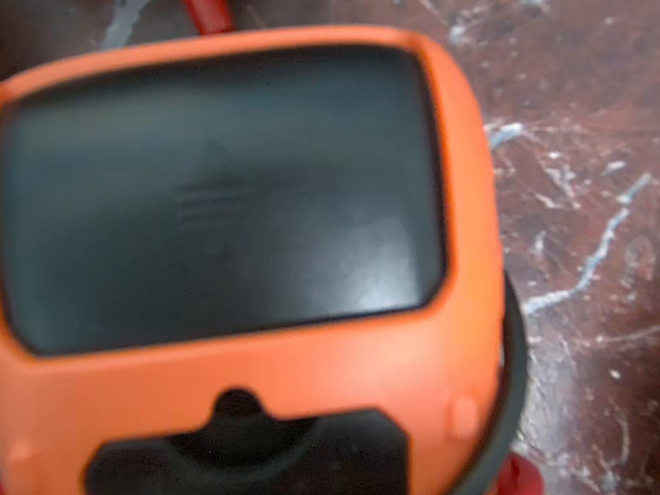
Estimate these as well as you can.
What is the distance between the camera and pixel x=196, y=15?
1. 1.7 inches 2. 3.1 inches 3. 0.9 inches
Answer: 2
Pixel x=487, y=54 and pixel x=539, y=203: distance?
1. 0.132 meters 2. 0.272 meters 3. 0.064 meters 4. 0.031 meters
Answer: 4
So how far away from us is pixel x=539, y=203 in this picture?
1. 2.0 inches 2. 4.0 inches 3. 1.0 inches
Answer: 2
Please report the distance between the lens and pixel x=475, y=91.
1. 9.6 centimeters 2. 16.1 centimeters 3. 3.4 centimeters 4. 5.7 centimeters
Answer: 1
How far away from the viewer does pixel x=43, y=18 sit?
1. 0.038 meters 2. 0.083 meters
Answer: 2
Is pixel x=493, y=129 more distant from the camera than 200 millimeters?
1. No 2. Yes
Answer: 1
